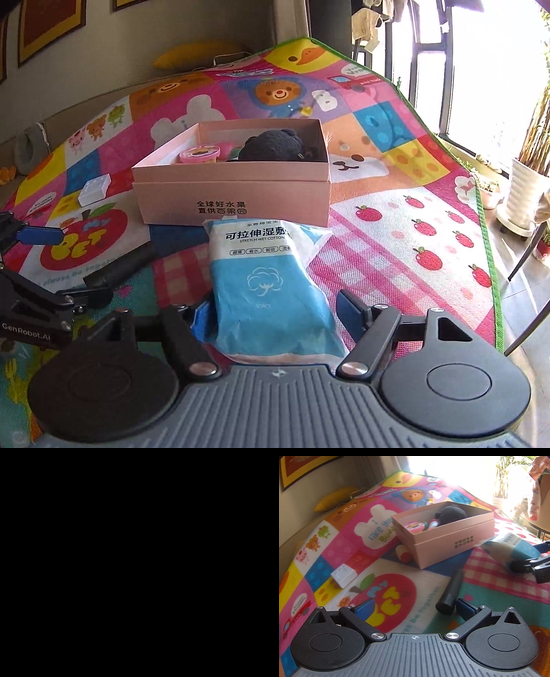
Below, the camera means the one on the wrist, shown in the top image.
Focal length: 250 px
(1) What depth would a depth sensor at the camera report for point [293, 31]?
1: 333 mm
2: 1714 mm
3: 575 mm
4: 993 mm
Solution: 3
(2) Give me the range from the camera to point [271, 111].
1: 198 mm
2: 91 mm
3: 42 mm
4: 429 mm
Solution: 4
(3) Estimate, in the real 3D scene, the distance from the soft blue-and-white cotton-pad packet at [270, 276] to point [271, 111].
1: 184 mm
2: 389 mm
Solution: 2
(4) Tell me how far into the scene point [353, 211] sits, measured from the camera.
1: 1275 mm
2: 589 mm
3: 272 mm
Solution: 3
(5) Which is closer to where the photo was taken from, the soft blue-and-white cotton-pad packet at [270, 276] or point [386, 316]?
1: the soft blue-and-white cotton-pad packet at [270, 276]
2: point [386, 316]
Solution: 2
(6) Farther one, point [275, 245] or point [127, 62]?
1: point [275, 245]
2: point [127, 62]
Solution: 2
